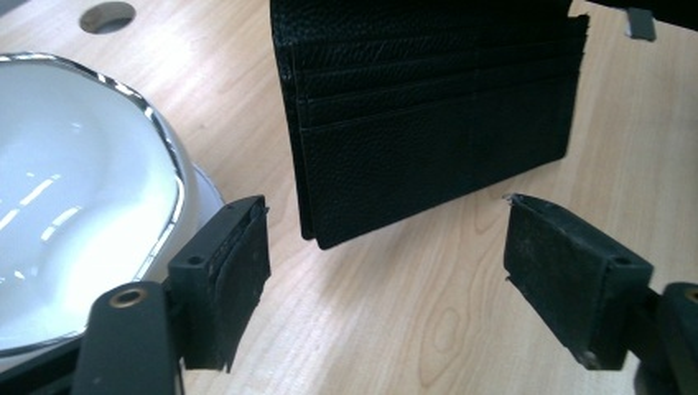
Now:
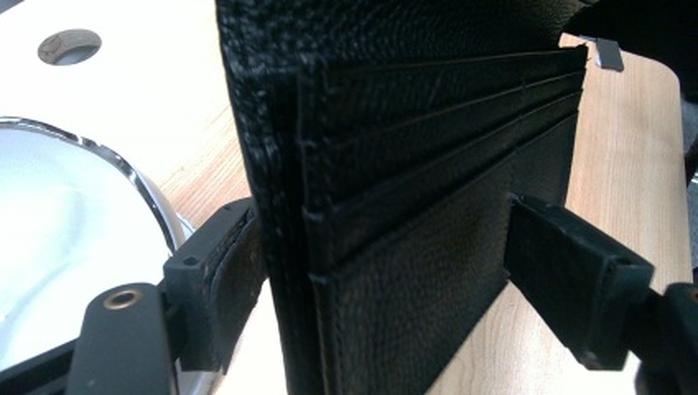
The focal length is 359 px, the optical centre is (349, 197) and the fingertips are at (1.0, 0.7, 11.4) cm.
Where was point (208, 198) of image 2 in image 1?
[224, 153]
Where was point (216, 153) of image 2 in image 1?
[234, 113]
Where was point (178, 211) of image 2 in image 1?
[196, 163]
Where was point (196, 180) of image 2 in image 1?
[215, 137]
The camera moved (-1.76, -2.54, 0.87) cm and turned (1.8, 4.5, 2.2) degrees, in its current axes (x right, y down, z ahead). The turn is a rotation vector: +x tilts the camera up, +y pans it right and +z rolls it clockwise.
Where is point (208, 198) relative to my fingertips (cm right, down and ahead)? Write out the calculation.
Same point in image 1: (224, 153)
Lens distortion: small
With the camera's turn undone = (224, 153) rotated by (-1.8, -4.5, -2.2) degrees = (190, 169)
Parallax in y = 169 - 198 = -29 px
Pixels from centre = 169 - 197 = -28 px
Depth = (focal length * move down - pixels from centre * move ahead) / parallax = (359 * (-2.54) - (-28) * 0.87) / (-29) = (-911.86 - (-24.36)) / (-29) = -887.5 / (-29) = 30.6 cm
Right of the camera = (x - centre x) * depth / focal length = (208 - 349) * 30.6 / 359 = -12.0 cm
Down from the camera = (y - centre y) * depth / focal length = (198 - 197) * 30.6 / 359 = 0.1 cm
Offset = (right, down, depth) - fingertips = (-12.0, 0.1, 30.6) - (1.0, 0.7, 11.4) = (-13.0, -0.6, 19.2) cm
Between the fingers? no
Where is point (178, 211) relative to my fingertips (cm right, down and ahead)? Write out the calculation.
Same point in image 1: (196, 163)
Lens distortion: small
With the camera's turn undone = (196, 163) rotated by (-1.8, -4.5, -2.2) degrees = (161, 180)
Parallax in y = 180 - 211 = -31 px
Pixels from centre = 180 - 197 = -17 px
Depth = (focal length * move down - pixels from centre * move ahead) / parallax = (359 * (-2.54) - (-17) * 0.87) / (-31) = (-911.86 - (-14.79)) / (-31) = -897.07 / (-31) = 28.9 cm
Right of the camera = (x - centre x) * depth / focal length = (178 - 349) * 28.9 / 359 = -13.8 cm
Down from the camera = (y - centre y) * depth / focal length = (211 - 197) * 28.9 / 359 = 1.1 cm
Offset = (right, down, depth) - fingertips = (-13.8, 1.1, 28.9) - (1.0, 0.7, 11.4) = (-14.8, 0.4, 17.5) cm
Between the fingers? no
